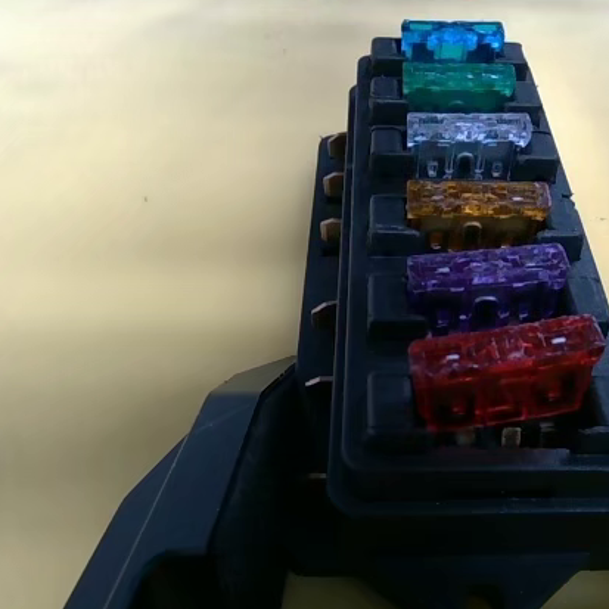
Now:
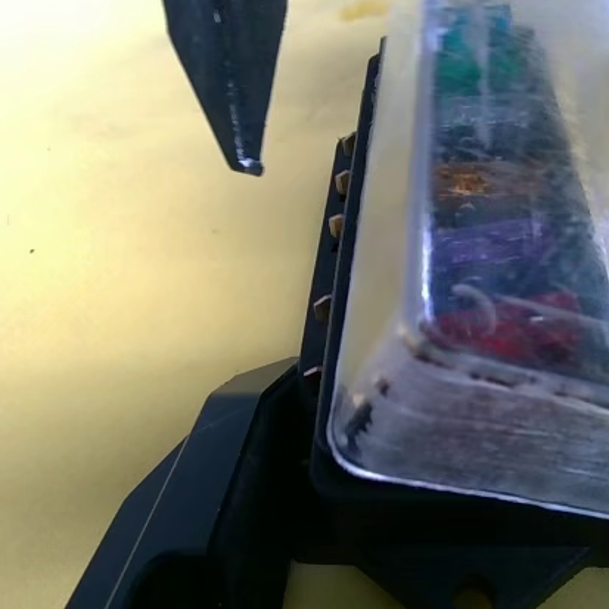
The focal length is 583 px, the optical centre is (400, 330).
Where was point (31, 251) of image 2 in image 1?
out of view
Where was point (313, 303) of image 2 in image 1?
on the gripper
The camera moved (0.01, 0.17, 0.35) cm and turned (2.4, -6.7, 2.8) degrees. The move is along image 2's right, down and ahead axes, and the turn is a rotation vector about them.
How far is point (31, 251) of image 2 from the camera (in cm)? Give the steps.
Same point in image 1: out of view, so can't triangulate
Depth by eye ≈ 12.5 cm
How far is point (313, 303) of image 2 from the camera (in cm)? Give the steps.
Same point in image 1: it moves with the camera, so can't triangulate
Depth by eye ≈ 8.8 cm
